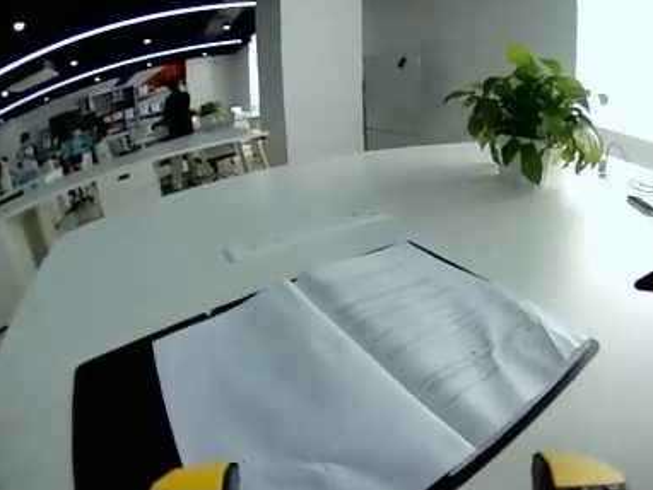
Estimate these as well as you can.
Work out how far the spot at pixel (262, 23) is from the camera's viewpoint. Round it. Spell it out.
Two hundred seventy-one centimetres.
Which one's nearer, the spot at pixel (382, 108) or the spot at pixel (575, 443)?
The spot at pixel (575, 443).
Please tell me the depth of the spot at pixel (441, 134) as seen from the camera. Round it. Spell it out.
Three hundred three centimetres.
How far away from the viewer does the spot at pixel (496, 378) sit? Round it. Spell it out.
Twenty-six centimetres.
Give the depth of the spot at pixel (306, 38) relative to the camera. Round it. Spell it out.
Two hundred fifty-seven centimetres.
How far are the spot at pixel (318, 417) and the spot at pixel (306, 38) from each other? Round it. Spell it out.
Two hundred ninety-five centimetres.
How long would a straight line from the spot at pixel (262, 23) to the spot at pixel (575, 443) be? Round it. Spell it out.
Three hundred thirty-nine centimetres.
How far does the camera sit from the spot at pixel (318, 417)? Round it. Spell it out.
Twenty-five centimetres.
